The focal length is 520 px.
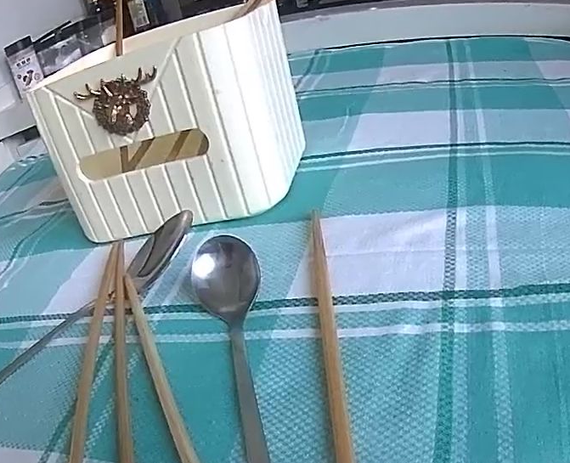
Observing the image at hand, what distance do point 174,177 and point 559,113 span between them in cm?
31.0

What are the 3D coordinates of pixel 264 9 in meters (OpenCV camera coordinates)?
(-0.018, -0.151, 0.331)

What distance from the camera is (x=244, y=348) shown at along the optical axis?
232mm

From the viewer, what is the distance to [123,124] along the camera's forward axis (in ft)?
1.020

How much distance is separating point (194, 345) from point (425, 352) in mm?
110

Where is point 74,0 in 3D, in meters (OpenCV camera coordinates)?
(-0.512, -0.576, 1.100)

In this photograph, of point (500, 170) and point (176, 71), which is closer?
point (176, 71)

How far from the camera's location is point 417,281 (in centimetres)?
24.5

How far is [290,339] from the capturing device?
0.758 ft

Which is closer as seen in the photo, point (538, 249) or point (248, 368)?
point (248, 368)

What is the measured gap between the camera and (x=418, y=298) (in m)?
0.234

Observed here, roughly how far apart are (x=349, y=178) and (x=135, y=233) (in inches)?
5.98

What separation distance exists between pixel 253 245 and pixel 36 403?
0.497ft

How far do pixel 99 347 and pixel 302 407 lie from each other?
128mm

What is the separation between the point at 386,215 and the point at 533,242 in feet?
0.286

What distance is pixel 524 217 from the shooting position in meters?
0.270

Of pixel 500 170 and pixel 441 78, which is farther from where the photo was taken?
pixel 441 78

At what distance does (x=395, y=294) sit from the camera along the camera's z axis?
0.241 m

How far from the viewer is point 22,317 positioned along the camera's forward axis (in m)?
0.318

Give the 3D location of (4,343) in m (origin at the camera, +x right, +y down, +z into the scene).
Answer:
(-0.184, 0.060, 0.300)

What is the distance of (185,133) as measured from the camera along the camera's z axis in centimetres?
31.6

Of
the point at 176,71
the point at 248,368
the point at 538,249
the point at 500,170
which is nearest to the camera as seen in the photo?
the point at 248,368

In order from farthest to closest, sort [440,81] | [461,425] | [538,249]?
[440,81] → [538,249] → [461,425]
